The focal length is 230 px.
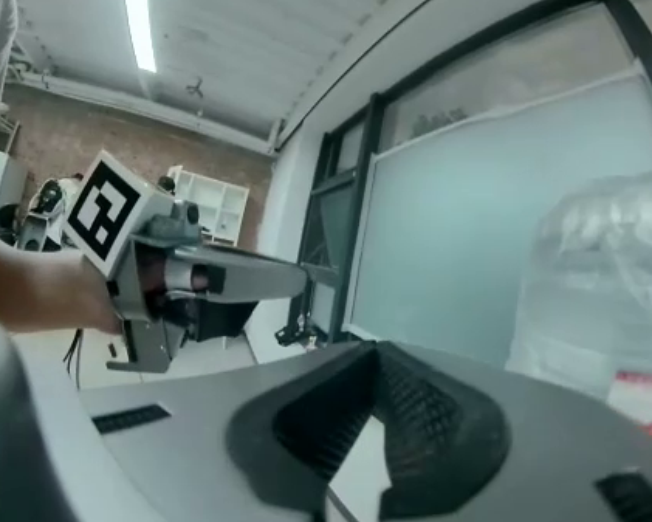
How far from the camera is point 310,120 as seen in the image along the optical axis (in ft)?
7.245

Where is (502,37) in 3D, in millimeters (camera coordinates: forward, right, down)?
(658, 878, -1178)

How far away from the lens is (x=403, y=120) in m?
1.363

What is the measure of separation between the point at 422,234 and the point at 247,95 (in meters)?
2.542

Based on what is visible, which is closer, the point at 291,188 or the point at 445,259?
the point at 445,259

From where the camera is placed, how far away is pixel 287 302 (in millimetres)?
2394

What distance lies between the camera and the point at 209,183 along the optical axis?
279.3cm

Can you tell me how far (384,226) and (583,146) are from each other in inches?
42.74

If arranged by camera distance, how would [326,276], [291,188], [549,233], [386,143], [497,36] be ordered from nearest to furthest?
[549,233], [497,36], [386,143], [326,276], [291,188]

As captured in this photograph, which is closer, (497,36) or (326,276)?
(497,36)

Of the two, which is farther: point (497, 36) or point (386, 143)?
point (386, 143)

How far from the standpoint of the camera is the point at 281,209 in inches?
93.24

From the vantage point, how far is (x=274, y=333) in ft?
7.269

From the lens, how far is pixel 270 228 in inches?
103.61

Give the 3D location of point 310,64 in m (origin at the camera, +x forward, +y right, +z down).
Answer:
(1.689, -0.225, -1.739)

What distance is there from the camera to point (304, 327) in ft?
7.292

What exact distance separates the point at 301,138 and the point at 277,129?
73.0 centimetres

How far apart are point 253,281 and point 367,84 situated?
194.1cm

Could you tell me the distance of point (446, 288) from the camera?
93.8 centimetres

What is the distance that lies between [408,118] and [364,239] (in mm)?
893

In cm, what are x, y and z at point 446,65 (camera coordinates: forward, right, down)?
(102.4, 71.1, -123.2)

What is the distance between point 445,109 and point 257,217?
269.8cm

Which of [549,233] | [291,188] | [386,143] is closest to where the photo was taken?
[549,233]
